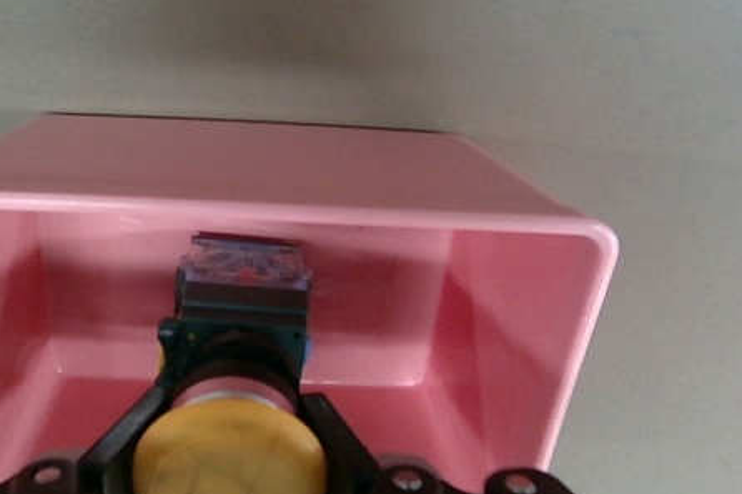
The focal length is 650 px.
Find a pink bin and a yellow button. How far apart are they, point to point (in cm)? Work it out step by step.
Pink bin: pixel (22, 261), depth ~ 18.5 cm
Yellow button: pixel (230, 473), depth ~ 12.0 cm
Gap across the image ~ 7.3 cm
Depth gap = 18.5 - 12.0 = 6.5 cm
Distance = sqrt(gap across the image**2 + depth gap**2) = sqrt(7.3**2 + 6.5**2) = 9.8 cm
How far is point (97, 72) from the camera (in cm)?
17.8
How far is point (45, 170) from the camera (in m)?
0.134
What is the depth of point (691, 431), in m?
0.241
